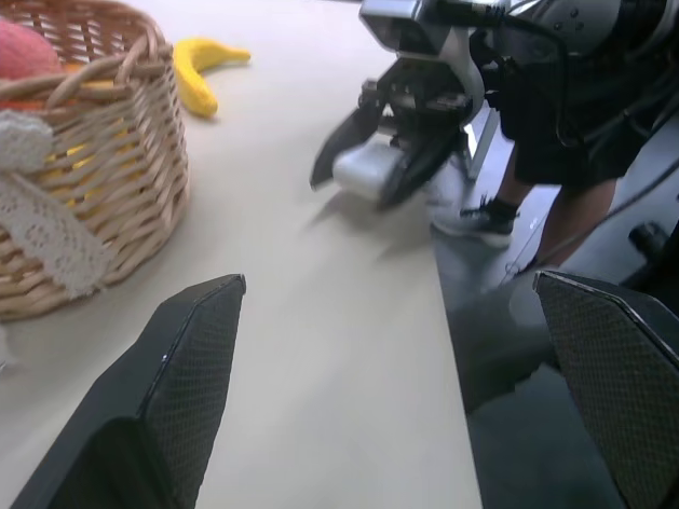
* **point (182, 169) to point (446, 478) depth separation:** 65 millimetres
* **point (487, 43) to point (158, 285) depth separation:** 47 millimetres
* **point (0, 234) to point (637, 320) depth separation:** 96 millimetres
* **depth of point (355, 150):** 294 millimetres
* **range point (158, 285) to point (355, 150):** 155 millimetres
